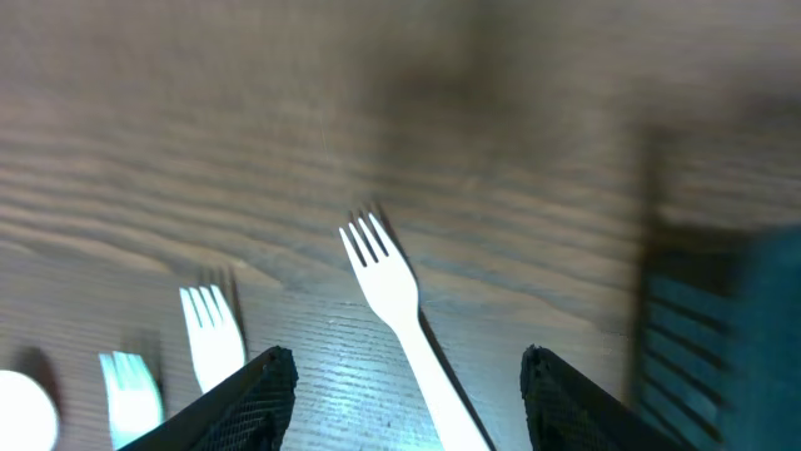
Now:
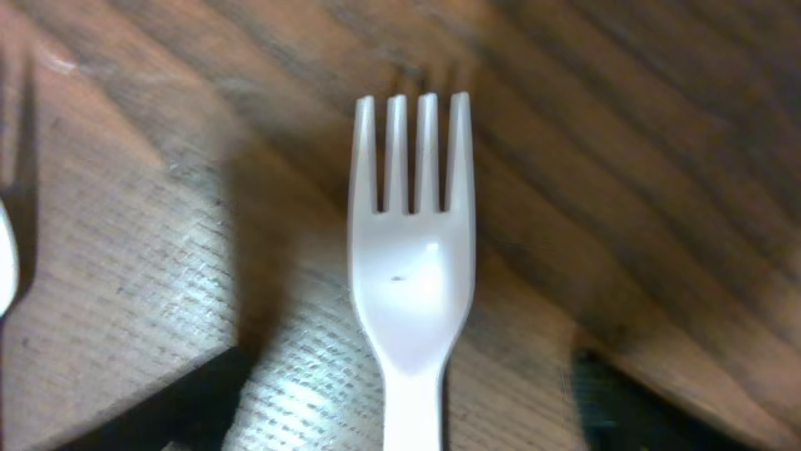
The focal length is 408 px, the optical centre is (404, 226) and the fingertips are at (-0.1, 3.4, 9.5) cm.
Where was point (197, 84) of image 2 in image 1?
[286, 250]
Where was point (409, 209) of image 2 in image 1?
[376, 260]
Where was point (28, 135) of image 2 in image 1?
[235, 295]
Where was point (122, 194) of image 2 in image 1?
[271, 304]
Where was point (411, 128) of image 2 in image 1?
[360, 232]
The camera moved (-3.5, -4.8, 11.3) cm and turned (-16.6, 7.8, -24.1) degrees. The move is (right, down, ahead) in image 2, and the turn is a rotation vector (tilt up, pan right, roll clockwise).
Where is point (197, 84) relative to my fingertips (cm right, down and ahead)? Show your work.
Match in image 1: (286, 250)
Lens distortion: small
With the camera's turn undone = (286, 250) rotated by (16.6, -7.8, 24.1) degrees = (244, 63)
Shift in x = 244 − 197 = 47 px
Pixels from centre = 244 − 404 = -160 px
Depth = (focal length × move right − pixels from centre × move ahead) ÷ shift = (408 × (-3.5) − (-160) × 11.3) ÷ 47 = (-1428 − (-1808)) ÷ 47 = 380 ÷ 47 = 8.1 cm
Right of the camera = (x − centre x) × depth ÷ focal length = (197 − 404) × 8.1 ÷ 408 = -4.1 cm
Down from the camera = (y − centre y) × depth ÷ focal length = (84 − 226) × 8.1 ÷ 408 = -2.8 cm
From the fingertips = (right, down, depth) − fingertips = (-4.1, -2.8, 8.1) − (-0.1, 3.4, 9.5) = (-4.0, -6.2, -1.4) cm
Between the fingers? no
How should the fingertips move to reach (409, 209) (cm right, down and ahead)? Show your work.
Match in image 1: (376, 260)
Lens distortion: small
With the camera's turn undone = (376, 260) rotated by (16.6, -7.8, 24.1) degrees = (333, 116)
Shift in y = 116 − 209 = -93 px
Pixels from centre = 116 − 226 = -110 px
Depth = (focal length × move down − pixels from centre × move ahead) ÷ shift = (408 × (-4.8) − (-110) × 11.3) ÷ (-93) = (-1958.4 − (-1243)) ÷ (-93) = -715.4 ÷ (-93) = 7.7 cm
Right of the camera = (x − centre x) × depth ÷ focal length = (409 − 404) × 7.7 ÷ 408 = 0.1 cm
Down from the camera = (y − centre y) × depth ÷ focal length = (209 − 226) × 7.7 ÷ 408 = -0.3 cm
From the fingertips = (right, down, depth) − fingertips = (0.1, -0.3, 7.7) − (-0.1, 3.4, 9.5) = (0.2, -3.7, -1.8) cm
Between the fingers? no
